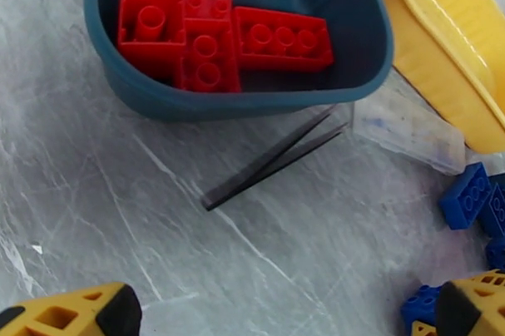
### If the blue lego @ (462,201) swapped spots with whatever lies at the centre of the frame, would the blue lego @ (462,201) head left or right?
left

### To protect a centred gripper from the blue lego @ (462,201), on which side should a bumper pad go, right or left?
right

